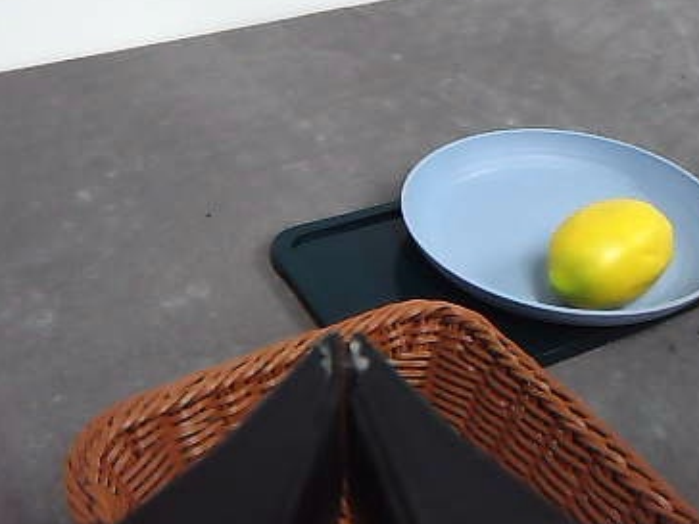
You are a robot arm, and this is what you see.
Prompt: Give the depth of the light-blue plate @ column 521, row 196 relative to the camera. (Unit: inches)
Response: 23.9in

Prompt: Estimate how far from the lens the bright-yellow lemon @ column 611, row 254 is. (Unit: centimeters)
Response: 48.3cm

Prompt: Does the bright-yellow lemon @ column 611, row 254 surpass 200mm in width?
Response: no

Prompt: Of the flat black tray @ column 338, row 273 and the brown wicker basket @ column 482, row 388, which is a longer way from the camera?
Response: the flat black tray

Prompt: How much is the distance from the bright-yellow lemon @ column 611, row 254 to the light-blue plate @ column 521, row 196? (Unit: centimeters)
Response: 12.9cm

